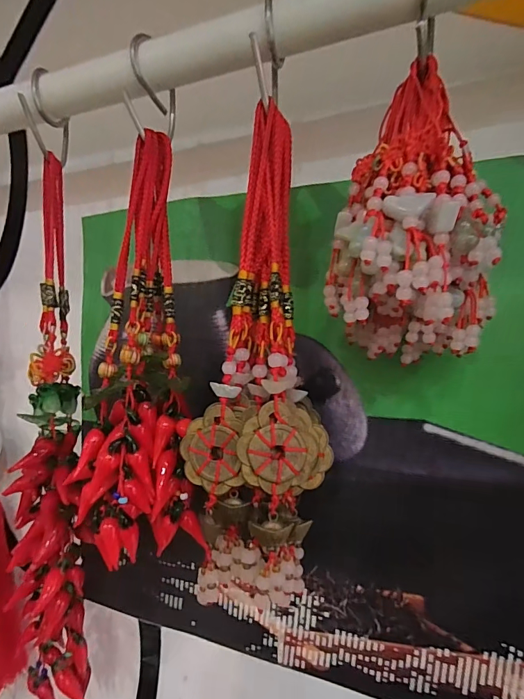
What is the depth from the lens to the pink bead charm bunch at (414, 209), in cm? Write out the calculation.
Edges: (430, 54), (377, 358)
True size across the view ≈ 12.0 cm
Apparent size = sqrt((430 - 377)^2 + (358 - 54)^2) = 309 px
Focal length ≈ 410 px
Depth = focal length * true size / apparent size = 410 * 12.0 / 309 = 15.9 cm
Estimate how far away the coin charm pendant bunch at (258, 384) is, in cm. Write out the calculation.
Edges: (255, 135), (303, 591)
True size across the view ≈ 20.1 cm
Apparent size = sqrt((303 - 255)^2 + (591 - 135)^2) = 459 px
Depth = focal length * true size / apparent size = 410 * 20.1 / 459 = 18.0 cm
